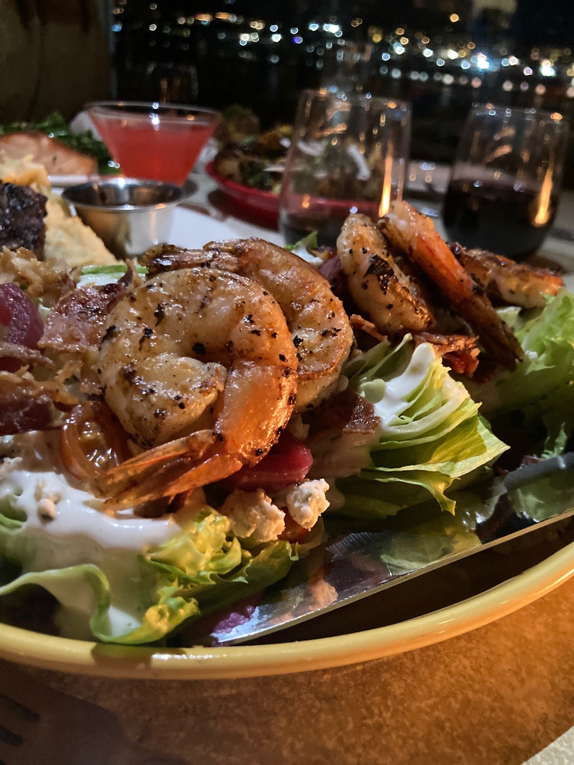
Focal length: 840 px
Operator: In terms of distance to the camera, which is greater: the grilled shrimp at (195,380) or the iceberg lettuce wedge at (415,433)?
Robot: iceberg lettuce wedge
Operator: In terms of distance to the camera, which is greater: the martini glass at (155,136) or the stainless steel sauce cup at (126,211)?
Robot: martini glass
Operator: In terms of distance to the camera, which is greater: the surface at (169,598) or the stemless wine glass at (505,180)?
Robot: stemless wine glass at (505,180)
